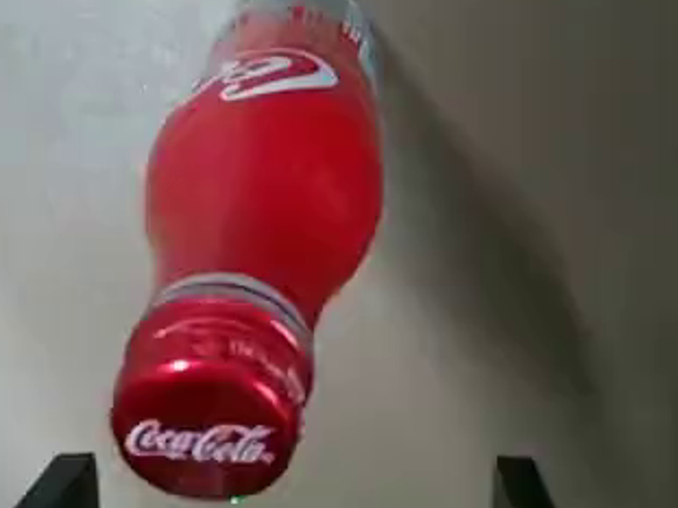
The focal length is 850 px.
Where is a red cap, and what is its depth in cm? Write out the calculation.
Location: (216, 363)
Opposite edges: (189, 495), (234, 290)
Size in the image = sqrt((234 - 189)^2 + (495 - 290)^2) = 210 px
Actual size: about 3.0 cm
Distance from the camera = focal length * actual size / size in the image = 850 * 3.0 / 210 = 12.1 cm
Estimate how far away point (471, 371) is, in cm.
34.0
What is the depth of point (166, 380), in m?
0.115
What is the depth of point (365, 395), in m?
0.347
